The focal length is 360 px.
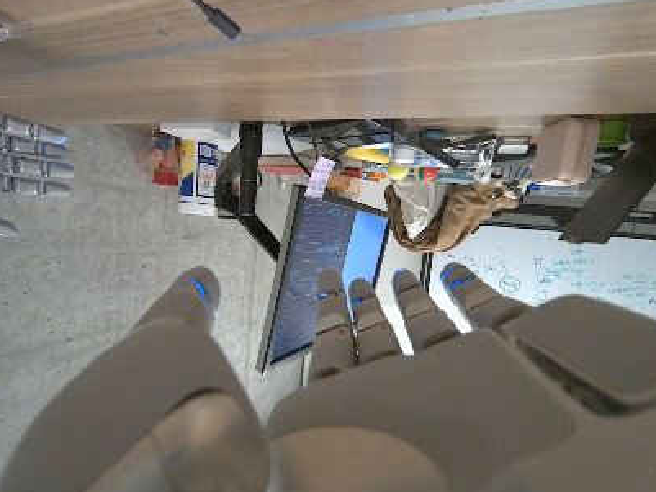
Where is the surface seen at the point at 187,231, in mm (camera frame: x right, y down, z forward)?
(-531, -48, 1341)

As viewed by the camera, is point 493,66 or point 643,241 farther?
point 643,241

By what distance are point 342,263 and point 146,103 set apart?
561 millimetres

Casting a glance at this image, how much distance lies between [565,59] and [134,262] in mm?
1168

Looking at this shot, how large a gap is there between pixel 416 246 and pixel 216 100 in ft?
3.255

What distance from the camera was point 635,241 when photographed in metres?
1.679

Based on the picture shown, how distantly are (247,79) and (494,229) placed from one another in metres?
1.710

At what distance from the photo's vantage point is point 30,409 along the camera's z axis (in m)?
0.876

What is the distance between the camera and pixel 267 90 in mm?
495

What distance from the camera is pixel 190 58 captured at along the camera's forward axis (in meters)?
0.407

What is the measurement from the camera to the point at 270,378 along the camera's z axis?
2074mm

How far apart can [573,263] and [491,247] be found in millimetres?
353

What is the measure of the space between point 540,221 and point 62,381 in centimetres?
201.0

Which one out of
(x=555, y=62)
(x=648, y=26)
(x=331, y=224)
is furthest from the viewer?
(x=331, y=224)

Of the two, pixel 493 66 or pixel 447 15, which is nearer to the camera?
pixel 447 15

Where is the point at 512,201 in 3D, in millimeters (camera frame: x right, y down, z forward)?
(692, -148, 1410)

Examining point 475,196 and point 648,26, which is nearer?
point 648,26

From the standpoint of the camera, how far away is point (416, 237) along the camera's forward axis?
1.368 metres

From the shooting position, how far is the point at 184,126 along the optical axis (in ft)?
2.453

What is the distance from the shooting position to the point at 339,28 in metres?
0.328

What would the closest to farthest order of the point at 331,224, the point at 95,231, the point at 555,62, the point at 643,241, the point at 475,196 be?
the point at 555,62
the point at 331,224
the point at 95,231
the point at 475,196
the point at 643,241

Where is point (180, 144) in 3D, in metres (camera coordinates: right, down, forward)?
(-0.429, -0.268, 1.048)

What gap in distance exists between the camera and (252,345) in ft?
6.096
